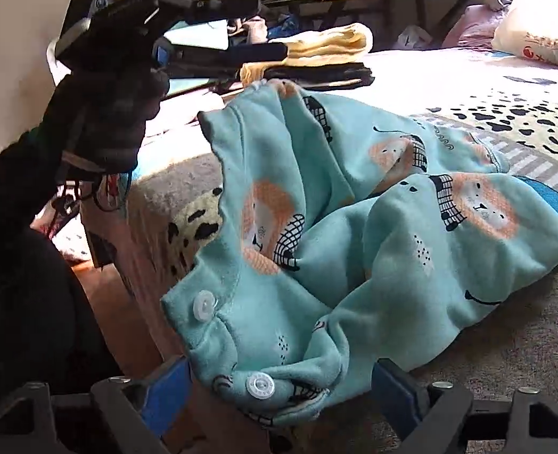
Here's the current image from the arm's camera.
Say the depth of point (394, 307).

199 mm

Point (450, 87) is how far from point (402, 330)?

716 mm

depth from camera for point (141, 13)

225 mm

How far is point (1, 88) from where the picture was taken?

1371 mm

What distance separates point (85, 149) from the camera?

292 mm

